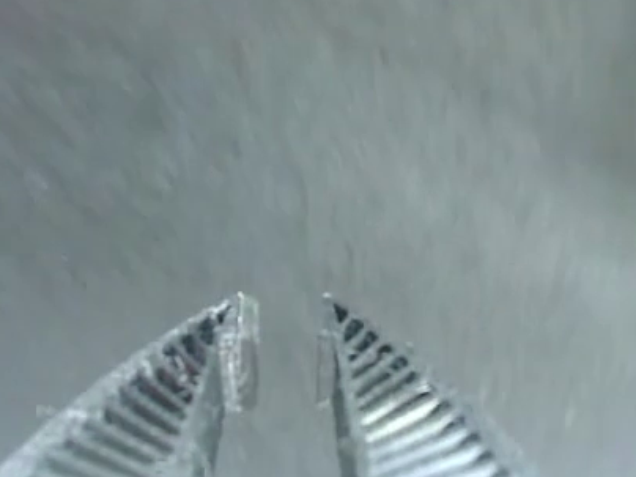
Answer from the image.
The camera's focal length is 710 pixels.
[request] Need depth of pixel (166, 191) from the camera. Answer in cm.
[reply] 18.7 cm.
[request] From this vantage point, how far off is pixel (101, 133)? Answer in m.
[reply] 0.186 m.
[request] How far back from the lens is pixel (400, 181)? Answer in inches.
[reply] 7.7 in.
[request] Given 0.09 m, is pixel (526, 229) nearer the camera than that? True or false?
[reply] False.
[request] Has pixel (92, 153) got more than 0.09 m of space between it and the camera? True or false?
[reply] True.
